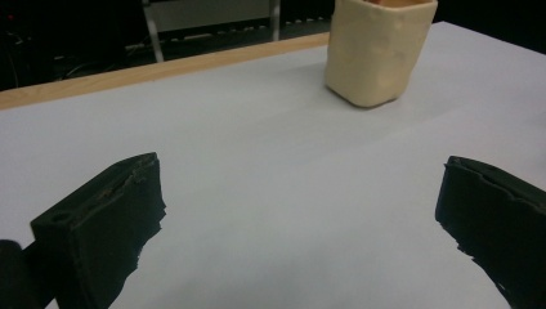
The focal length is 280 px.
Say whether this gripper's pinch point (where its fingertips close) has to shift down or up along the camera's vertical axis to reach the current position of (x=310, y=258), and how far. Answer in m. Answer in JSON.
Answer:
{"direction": "down", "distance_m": 0.063}

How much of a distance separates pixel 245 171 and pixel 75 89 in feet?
0.975

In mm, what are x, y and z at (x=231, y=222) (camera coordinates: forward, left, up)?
(210, 32, -50)

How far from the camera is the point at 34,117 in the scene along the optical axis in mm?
299

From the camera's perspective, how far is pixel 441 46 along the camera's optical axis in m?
0.485

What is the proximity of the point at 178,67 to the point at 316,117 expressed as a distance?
0.253m

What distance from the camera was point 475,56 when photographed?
0.460 m

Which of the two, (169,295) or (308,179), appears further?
(308,179)

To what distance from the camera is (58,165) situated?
9.79 inches

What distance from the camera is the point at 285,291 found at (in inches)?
6.86

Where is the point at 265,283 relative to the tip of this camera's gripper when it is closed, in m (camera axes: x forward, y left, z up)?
(0.064, 0.014, -0.075)

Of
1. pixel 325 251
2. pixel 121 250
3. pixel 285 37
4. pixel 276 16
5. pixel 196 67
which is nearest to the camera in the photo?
pixel 121 250

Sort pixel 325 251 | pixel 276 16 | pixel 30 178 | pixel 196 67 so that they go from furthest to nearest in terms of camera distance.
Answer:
pixel 276 16, pixel 196 67, pixel 30 178, pixel 325 251

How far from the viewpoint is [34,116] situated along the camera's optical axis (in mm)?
300

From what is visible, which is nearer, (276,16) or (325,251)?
(325,251)

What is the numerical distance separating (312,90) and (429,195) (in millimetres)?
188

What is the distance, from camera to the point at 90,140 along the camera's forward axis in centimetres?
27.4

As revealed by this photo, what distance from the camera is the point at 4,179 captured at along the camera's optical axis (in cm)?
23.4

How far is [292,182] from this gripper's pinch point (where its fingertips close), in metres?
0.130

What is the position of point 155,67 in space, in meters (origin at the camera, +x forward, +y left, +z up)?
(0.438, 0.185, 0.138)

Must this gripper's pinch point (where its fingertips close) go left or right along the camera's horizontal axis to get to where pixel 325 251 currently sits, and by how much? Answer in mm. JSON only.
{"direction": "right", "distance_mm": 27}

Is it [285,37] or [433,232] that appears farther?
[285,37]

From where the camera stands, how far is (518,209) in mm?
64

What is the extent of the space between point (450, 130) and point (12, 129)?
0.461 metres

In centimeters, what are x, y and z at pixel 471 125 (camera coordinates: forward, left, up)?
(31.3, -22.4, 3.3)

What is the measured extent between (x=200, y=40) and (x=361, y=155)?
2049 mm

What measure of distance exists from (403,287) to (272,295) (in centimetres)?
8.4
